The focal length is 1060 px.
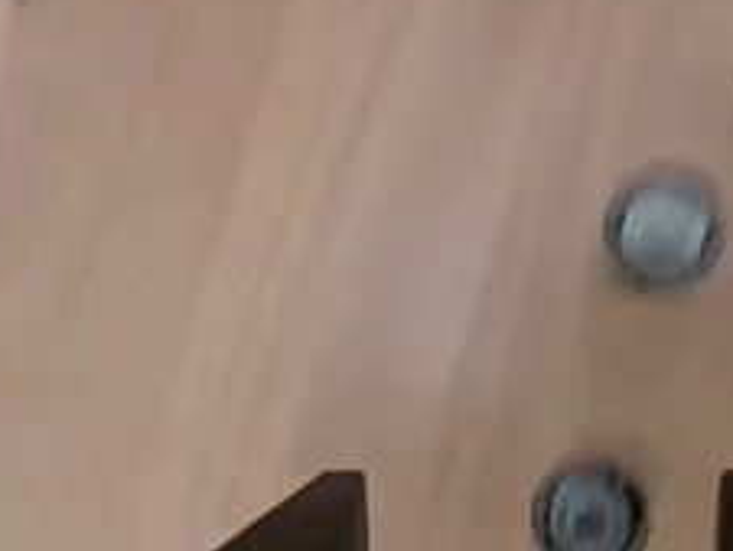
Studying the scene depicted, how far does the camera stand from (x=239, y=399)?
179mm

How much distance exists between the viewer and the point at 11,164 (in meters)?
0.189

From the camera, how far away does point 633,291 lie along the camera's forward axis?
16.6 centimetres

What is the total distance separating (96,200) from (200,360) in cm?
3.3

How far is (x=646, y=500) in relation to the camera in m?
0.165

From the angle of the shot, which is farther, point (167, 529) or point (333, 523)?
point (167, 529)

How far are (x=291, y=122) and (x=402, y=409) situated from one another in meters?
0.051

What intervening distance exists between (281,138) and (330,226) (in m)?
0.017

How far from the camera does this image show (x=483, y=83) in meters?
0.172

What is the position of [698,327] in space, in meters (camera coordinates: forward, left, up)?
(0.164, -0.053, -0.008)

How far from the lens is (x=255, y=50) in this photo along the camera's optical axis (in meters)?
0.180

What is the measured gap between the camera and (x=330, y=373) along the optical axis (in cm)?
17.6

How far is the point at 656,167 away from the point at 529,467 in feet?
0.171

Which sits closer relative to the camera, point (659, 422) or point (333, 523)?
point (333, 523)

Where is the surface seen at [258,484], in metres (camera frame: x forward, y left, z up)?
(0.178, 0.018, -0.035)

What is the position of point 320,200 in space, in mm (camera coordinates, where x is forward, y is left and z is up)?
(177, 7, 12)

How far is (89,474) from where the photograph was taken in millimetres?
184

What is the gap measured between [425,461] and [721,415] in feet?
0.158

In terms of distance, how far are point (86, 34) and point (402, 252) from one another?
66 millimetres

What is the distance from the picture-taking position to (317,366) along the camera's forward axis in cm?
17.7

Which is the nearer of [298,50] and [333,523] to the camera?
[333,523]
